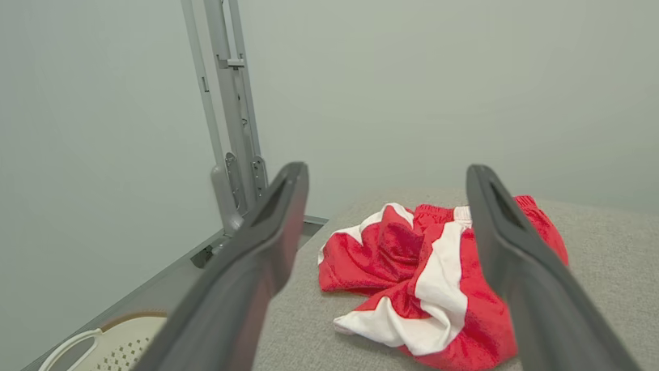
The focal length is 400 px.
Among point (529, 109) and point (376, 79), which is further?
point (376, 79)

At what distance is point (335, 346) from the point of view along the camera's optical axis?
0.330 meters

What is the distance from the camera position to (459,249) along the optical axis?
33.6cm

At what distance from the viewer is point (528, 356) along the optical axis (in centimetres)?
7.1

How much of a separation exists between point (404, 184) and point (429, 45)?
12.86 inches

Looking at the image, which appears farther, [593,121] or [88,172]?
[88,172]

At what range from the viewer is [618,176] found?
0.687 meters

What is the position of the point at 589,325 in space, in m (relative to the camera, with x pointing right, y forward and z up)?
(0.044, 0.063, -0.024)

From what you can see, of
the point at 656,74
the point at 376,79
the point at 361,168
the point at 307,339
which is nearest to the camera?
the point at 307,339

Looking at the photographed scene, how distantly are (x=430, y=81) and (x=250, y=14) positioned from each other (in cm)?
46.7

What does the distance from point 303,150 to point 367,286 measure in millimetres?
703

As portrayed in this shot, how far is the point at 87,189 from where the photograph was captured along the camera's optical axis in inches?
30.49

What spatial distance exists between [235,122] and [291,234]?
1.022m

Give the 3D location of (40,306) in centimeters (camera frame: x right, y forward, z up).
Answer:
(-49.9, 74.3, -20.9)

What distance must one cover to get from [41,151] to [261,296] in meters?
0.774

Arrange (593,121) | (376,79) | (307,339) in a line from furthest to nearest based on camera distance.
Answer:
1. (376,79)
2. (593,121)
3. (307,339)

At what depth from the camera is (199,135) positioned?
0.975 m

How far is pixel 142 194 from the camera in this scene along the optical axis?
876 mm

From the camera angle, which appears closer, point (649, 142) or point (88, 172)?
point (649, 142)

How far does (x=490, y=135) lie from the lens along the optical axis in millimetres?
779

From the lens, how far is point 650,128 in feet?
2.065

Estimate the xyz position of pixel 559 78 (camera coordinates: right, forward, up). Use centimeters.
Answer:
(42.3, 66.9, 19.7)

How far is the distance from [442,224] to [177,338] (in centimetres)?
32.8
